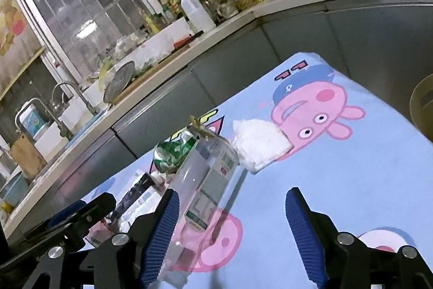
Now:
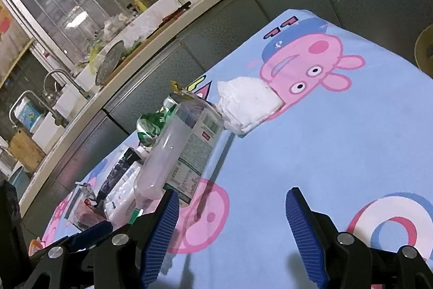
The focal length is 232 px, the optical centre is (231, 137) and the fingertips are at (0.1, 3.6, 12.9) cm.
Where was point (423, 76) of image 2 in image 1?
[414, 129]
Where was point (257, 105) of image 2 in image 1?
[268, 146]
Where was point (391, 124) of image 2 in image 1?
[383, 171]
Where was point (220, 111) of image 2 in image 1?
[235, 149]
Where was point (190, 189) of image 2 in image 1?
[208, 217]
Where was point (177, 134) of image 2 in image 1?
[197, 167]
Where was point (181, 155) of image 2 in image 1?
[202, 187]
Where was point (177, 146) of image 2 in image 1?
[197, 178]
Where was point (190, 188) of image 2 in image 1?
[208, 216]
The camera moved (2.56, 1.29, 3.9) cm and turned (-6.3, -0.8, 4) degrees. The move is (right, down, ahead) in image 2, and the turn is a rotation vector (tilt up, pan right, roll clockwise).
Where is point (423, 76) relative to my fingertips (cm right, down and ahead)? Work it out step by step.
Match in image 1: (414, 129)
Lens distortion: too large to triangulate
Depth ≈ 16.2 cm
Right of the camera ≈ 18.8 cm
Down from the camera ≈ -6.0 cm
Offset = (right, down, depth) - fingertips = (18.8, -6.0, 16.2) - (0.1, 3.6, 12.9) = (18.7, -9.6, 3.3) cm
Between the fingers? no
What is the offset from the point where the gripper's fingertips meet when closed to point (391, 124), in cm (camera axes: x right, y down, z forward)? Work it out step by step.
Match in image 1: (383, 171)
Lens distortion: too large to triangulate
Depth ≈ 16.9 cm
Right of the camera ≈ 14.1 cm
Down from the camera ≈ -1.2 cm
Offset = (right, down, depth) - fingertips = (14.1, -1.2, 16.9) - (0.1, 3.6, 12.9) = (14.0, -4.8, 4.0) cm
Between the fingers? no
